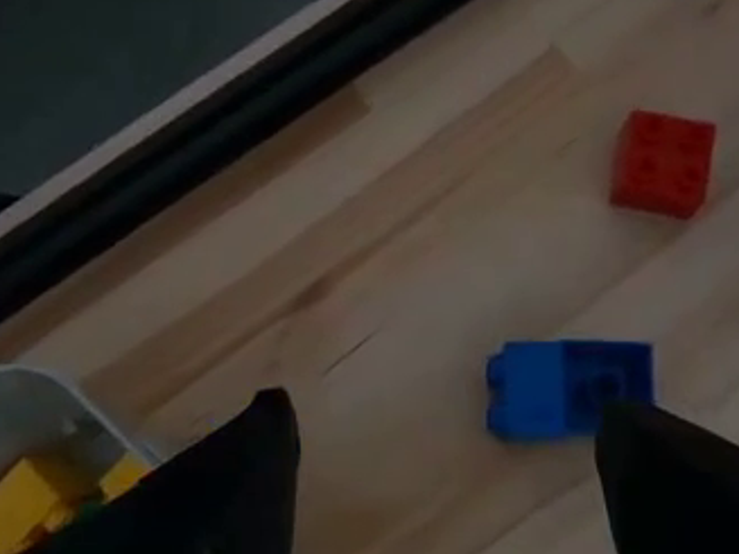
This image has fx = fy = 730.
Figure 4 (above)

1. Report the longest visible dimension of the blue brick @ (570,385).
0.055 meters
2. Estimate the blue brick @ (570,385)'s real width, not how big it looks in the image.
0.032 meters
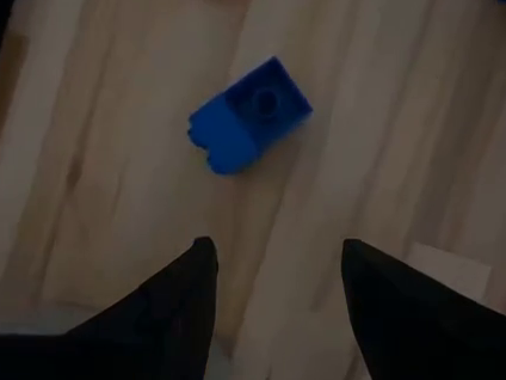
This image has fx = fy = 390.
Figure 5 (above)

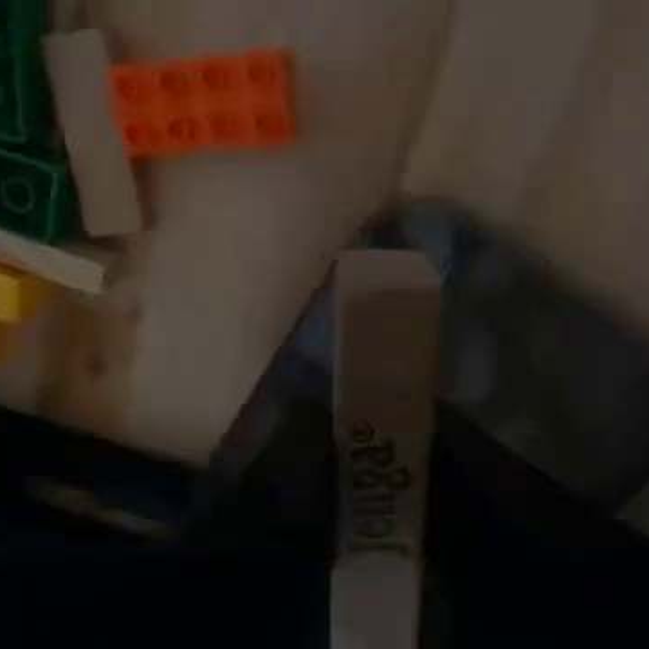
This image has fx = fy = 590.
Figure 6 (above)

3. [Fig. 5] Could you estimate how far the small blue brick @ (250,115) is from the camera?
0.181 meters
